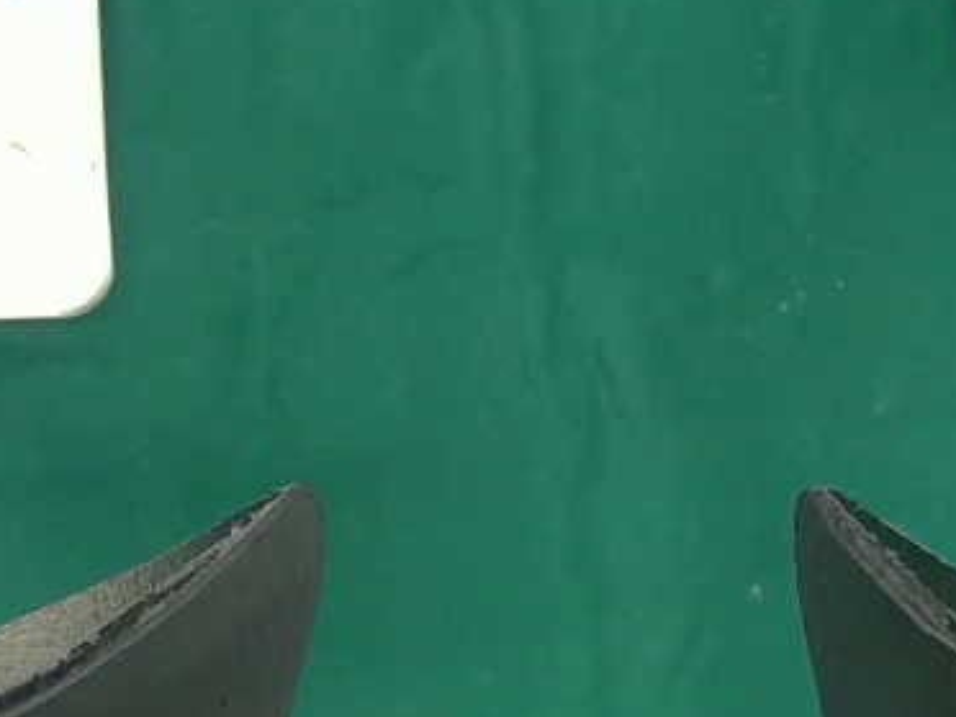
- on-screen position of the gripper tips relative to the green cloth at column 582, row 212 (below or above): below
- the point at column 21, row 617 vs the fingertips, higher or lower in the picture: lower
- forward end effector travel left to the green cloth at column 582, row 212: 199 millimeters
